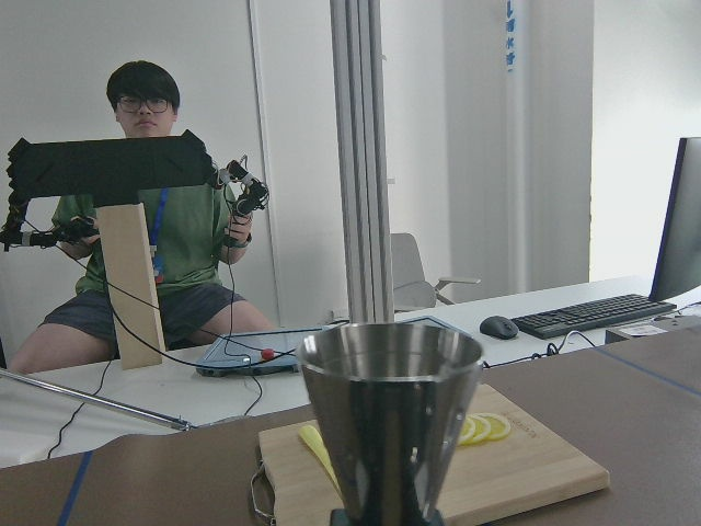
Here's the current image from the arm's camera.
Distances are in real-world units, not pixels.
how far between the spot at pixel column 467, row 454 and the spot at pixel column 369, row 458

Approx. 473 mm.

The spot at pixel column 369, row 458 and the spot at pixel column 61, row 403: which one is nearer to the camera?

The spot at pixel column 369, row 458.

If you measured from the camera, would the spot at pixel column 119, row 253 or the spot at pixel column 151, row 487 be closer?

The spot at pixel column 151, row 487.

For this image, is the camera closer to the spot at pixel column 664, row 255 or not, when compared with the spot at pixel column 467, row 454? (Y/N)

N.

